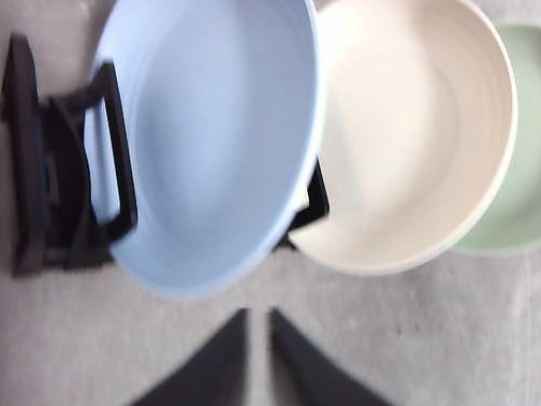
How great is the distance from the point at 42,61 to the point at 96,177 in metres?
0.107

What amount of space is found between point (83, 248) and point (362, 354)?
24.9 centimetres

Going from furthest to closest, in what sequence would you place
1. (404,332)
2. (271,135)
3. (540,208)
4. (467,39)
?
(404,332) > (540,208) > (467,39) > (271,135)

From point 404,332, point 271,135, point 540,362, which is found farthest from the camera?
point 540,362

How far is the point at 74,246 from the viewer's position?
1.001 feet

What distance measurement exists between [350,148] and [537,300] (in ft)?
1.148

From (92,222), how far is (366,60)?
229 mm

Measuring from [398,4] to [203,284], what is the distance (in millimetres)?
235

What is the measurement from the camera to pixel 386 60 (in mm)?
361

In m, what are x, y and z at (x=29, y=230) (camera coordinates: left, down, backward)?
(0.124, 0.014, -0.248)

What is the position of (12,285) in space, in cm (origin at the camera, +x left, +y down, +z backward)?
(16.1, 5.1, -30.0)

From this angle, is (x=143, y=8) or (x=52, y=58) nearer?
(x=143, y=8)

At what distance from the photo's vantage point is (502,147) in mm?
290

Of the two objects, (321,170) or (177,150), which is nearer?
(177,150)

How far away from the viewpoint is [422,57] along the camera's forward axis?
0.342 metres

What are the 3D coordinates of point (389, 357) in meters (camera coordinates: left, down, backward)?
(-0.106, 0.137, -0.432)

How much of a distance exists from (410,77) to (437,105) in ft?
0.102

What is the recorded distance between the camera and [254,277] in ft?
1.286

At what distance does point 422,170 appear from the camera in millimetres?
332

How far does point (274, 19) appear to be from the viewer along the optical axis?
266 mm

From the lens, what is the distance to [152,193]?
1.055 feet

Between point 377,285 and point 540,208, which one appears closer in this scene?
point 540,208

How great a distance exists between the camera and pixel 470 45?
12.11 inches
